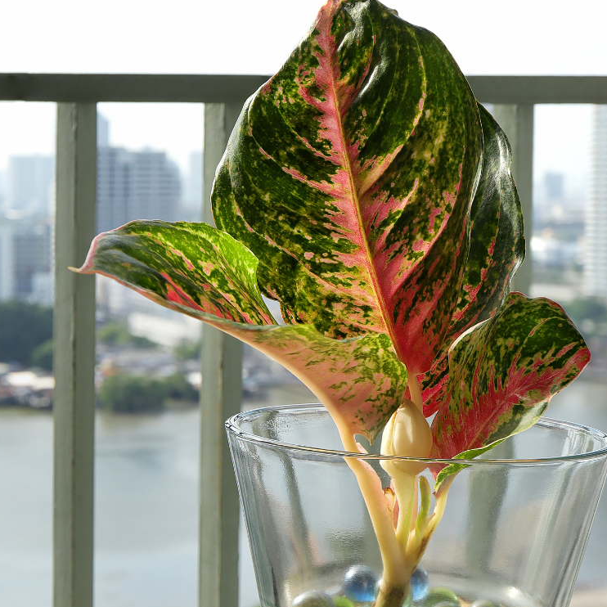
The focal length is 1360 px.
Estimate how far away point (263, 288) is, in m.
0.420
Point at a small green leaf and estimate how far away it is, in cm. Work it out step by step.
Pixel: (245, 314)
Edges: (106, 232), (398, 404)
Apparent size = sqrt((398 - 106)**2 + (404 - 232)**2) = 339 px
Real size ~ 9.7 cm
Distance = focal length * real size / apparent size = 1360 * 9.7 / 339 = 38.9 cm
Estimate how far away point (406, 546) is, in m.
0.401
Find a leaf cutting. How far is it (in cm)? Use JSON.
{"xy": [371, 264], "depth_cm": 40.5}
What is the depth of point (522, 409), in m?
0.402
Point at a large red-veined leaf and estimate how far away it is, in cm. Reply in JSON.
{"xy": [358, 178], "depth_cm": 39.7}
